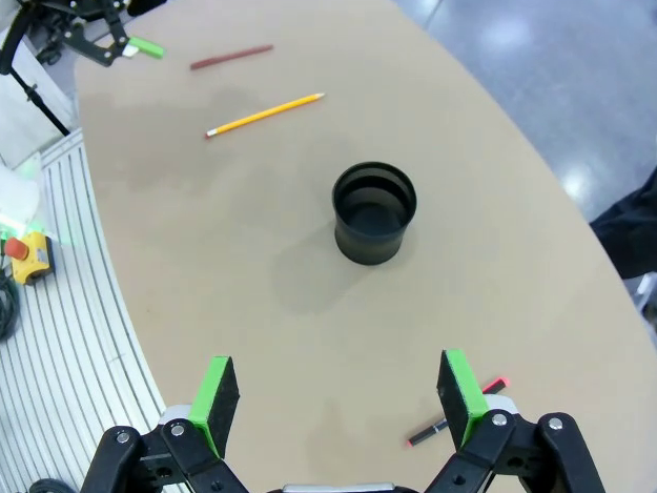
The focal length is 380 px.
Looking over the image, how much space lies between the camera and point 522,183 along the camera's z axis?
0.47 meters

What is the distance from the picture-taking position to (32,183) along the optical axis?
0.64m

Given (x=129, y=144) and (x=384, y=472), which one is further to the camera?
(x=129, y=144)

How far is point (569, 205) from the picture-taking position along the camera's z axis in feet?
1.52

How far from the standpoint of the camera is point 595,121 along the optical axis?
163.3 centimetres

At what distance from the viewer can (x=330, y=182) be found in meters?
0.49

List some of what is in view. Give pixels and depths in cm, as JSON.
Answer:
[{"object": "red button", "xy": [13, 247], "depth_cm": 52.2}, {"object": "yellow pencil", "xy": [263, 115], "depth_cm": 52.1}, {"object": "reddish-brown pencil", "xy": [230, 57], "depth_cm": 56.6}]

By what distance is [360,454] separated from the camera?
379 mm

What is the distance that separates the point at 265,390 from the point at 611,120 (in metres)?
2.24

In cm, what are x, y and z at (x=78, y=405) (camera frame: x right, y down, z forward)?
(-44.1, 27.6, 52.9)

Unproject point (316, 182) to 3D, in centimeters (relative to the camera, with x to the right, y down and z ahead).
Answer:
(-1.5, -8.2, 48.7)

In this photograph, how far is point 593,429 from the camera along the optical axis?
0.36 m

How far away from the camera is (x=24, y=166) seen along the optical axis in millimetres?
683

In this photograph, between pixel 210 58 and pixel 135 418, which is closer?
pixel 135 418

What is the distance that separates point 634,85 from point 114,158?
277.2 centimetres

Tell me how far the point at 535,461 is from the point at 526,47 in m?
2.38

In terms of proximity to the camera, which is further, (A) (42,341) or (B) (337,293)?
(A) (42,341)

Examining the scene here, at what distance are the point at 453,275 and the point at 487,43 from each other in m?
1.96
